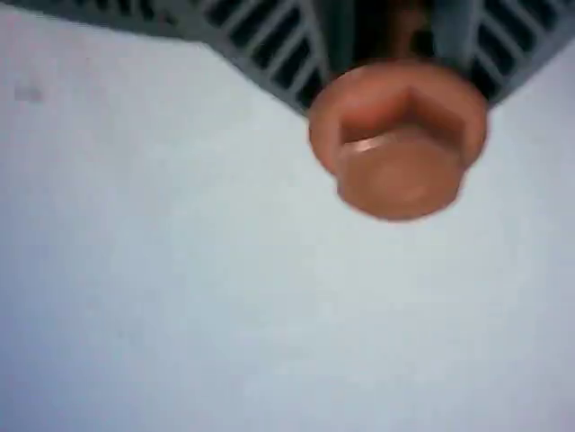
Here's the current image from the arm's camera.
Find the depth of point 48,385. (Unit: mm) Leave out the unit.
205

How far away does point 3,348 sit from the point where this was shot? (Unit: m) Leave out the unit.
0.210

